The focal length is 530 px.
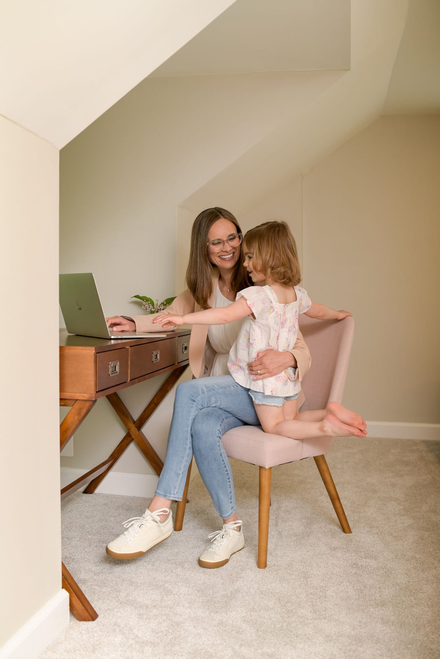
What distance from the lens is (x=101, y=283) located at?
275 cm

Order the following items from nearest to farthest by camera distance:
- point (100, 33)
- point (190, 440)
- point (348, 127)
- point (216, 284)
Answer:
point (100, 33)
point (190, 440)
point (216, 284)
point (348, 127)

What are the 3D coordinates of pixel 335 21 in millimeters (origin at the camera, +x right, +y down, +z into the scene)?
(466, -1244, 2131)

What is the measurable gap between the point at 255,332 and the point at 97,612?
1.08m

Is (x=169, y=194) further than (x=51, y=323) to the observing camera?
Yes

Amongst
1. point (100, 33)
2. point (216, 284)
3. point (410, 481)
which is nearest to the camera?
point (100, 33)

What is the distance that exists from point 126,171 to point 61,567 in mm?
1898

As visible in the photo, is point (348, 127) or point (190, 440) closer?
point (190, 440)

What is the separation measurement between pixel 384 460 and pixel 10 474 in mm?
2502

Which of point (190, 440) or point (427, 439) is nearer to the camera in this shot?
point (190, 440)

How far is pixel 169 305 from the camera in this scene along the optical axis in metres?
2.44

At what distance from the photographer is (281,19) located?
212 centimetres

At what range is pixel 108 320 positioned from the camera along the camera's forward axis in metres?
2.20

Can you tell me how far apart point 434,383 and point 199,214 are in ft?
7.60

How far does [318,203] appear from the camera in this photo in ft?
12.6

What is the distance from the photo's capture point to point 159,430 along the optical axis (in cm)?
273

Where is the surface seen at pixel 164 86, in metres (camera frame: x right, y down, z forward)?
(-0.28, -1.24, 2.69)

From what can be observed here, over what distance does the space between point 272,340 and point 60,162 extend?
5.12ft

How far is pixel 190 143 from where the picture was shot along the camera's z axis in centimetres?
266

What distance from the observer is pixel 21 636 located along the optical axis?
1.32 m

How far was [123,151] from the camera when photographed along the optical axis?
2.71m

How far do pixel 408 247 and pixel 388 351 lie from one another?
0.75 metres

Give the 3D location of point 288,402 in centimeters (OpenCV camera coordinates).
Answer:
(27, 28, 205)
